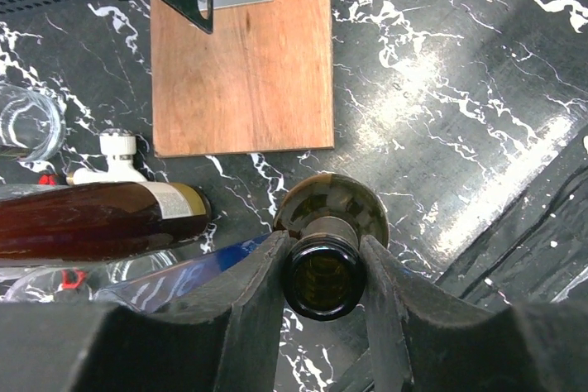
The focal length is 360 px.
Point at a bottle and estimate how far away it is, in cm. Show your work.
Location: (90, 222)
Edges: (93, 183), (98, 260)
Size in pixels = sqrt((98 - 93)**2 + (260 - 183)**2) = 77 px
Physical size ~ 6.1 cm
Depth = focal length * physical size / size in pixels = 360 * 6.1 / 77 = 28.5 cm
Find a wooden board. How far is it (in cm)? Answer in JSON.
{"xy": [243, 78], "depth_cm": 41.2}
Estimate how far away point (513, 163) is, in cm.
37.9
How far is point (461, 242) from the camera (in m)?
0.389
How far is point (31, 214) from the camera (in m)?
0.229
